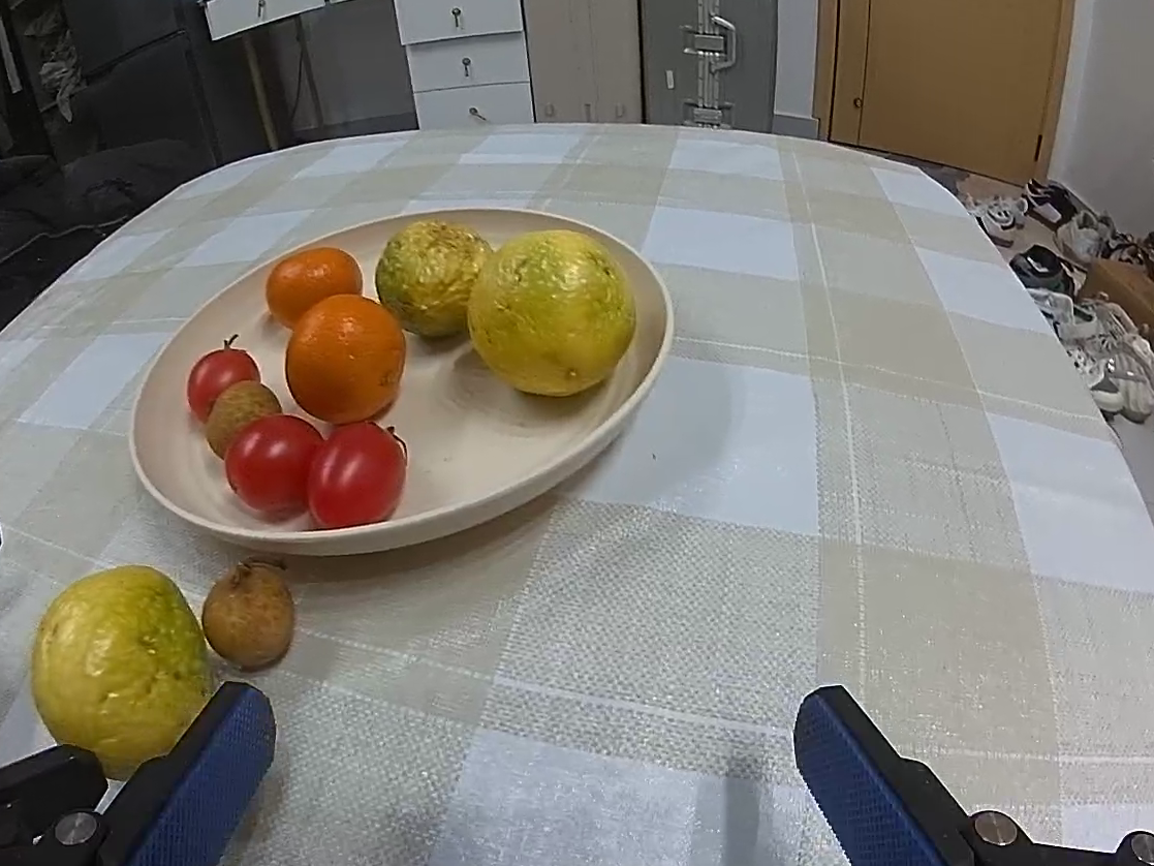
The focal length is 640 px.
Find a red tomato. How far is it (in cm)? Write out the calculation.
Position in the image: (359, 472)
Edge pixels: (308, 479), (405, 469)
Apparent size = √((405 − 308)² + (479 − 469)²) = 98 px
Physical size ≈ 2.7 cm
Depth = focal length × physical size ÷ apparent size = 640 × 2.7 ÷ 98 = 17.6 cm
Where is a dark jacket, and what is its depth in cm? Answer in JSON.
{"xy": [37, 240], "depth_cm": 58.7}
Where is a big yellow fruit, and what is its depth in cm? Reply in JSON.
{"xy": [118, 669], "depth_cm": 11.5}
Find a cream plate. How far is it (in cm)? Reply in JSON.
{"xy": [485, 444], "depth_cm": 20.1}
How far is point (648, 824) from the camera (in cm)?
12.5
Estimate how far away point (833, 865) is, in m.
0.113
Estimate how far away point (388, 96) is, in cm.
180.5
